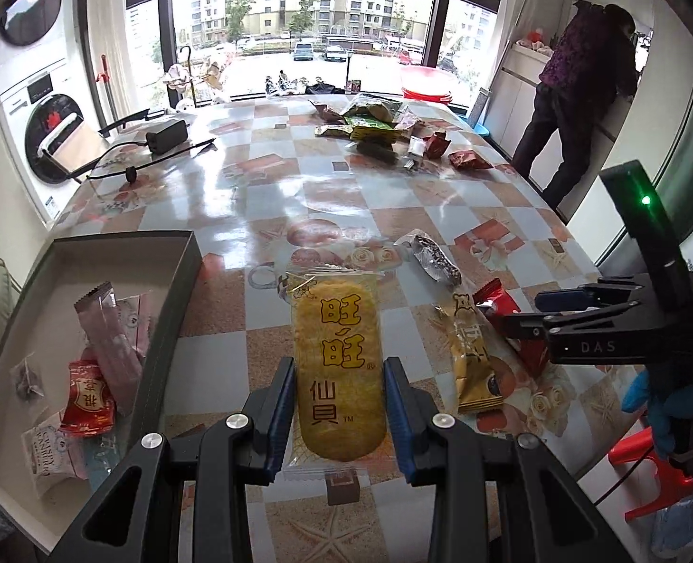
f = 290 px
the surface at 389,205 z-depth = 31 cm
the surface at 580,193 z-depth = 112 cm
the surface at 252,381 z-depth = 18 cm
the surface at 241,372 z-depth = 19 cm
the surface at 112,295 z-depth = 17 cm
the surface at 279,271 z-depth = 24 cm
